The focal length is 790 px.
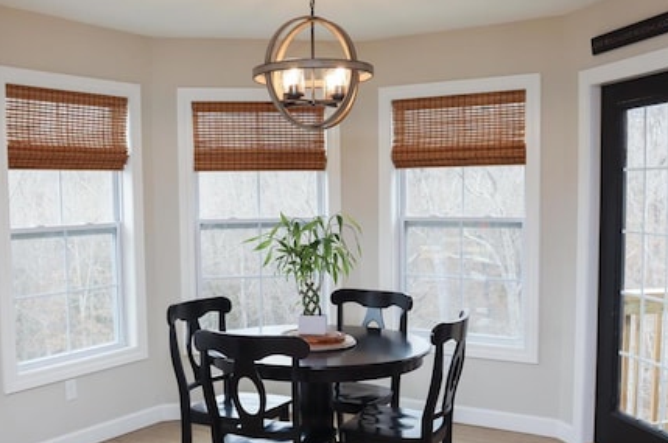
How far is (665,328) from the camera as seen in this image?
13.0 ft

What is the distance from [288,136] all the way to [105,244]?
4.45ft

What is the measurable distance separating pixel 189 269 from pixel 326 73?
2108 mm

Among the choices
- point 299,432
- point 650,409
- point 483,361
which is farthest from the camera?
point 483,361

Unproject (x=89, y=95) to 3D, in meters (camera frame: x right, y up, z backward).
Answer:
(-1.41, 0.73, -4.53)

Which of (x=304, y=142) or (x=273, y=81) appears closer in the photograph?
(x=273, y=81)

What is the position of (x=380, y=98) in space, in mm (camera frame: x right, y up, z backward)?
(296, 785, -5132)

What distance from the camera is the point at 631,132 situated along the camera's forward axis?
13.9 feet

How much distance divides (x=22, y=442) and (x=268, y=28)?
277 centimetres

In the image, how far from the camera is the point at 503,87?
482 centimetres

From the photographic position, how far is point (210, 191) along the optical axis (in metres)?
5.11

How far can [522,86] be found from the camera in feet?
15.6

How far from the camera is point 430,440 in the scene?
325 cm

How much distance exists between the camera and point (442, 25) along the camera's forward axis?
15.7 ft

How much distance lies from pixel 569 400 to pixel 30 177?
334 cm

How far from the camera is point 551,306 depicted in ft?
15.5

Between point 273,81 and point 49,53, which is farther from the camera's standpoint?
point 49,53

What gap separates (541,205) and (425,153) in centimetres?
77

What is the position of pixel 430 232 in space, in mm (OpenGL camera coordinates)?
(620, -72, -5129)

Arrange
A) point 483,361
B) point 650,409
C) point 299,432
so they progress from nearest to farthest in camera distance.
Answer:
point 299,432 → point 650,409 → point 483,361

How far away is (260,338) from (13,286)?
1.91 metres

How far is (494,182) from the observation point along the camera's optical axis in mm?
4932

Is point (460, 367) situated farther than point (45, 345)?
No
